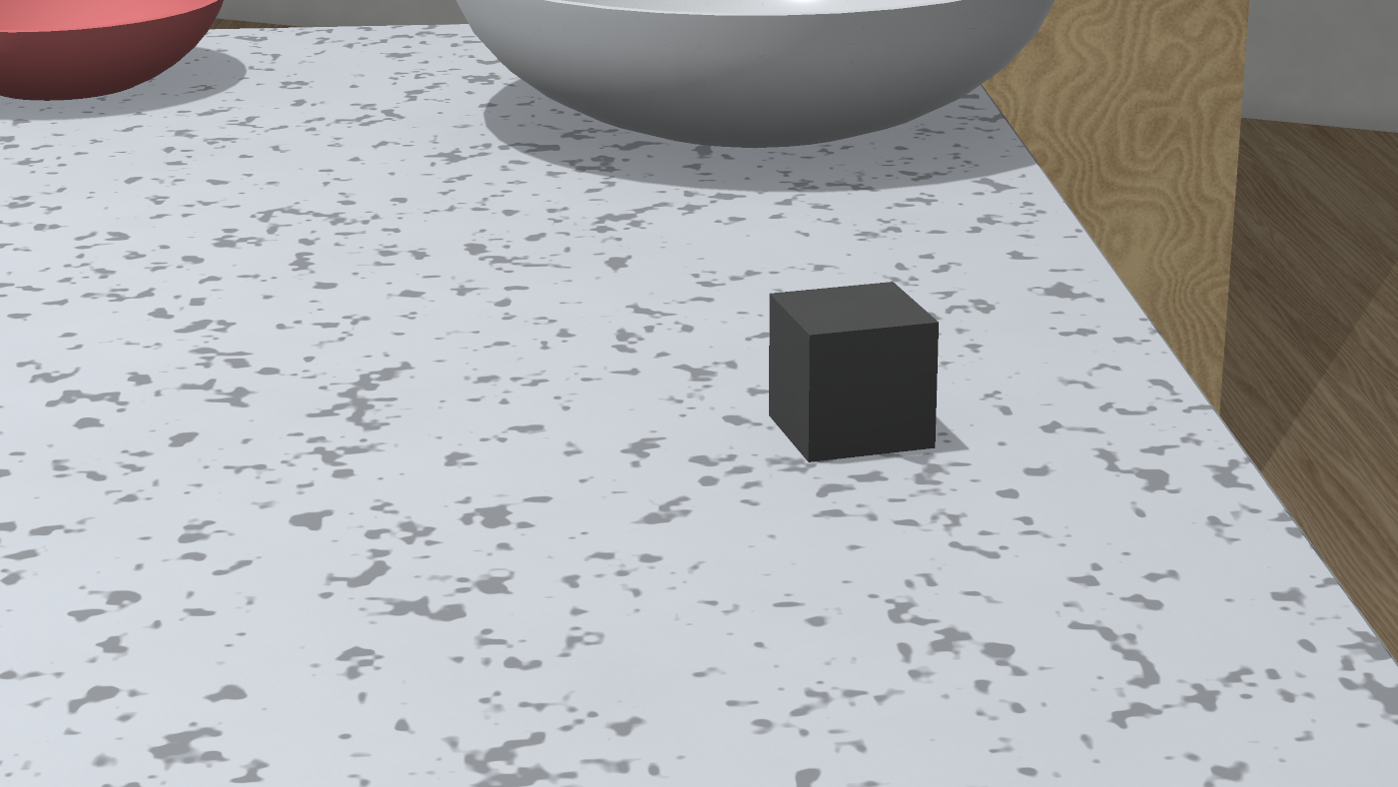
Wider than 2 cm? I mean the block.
yes
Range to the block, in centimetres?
approx. 50.8 cm
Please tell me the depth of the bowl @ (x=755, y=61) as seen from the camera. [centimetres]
approx. 68.3 cm
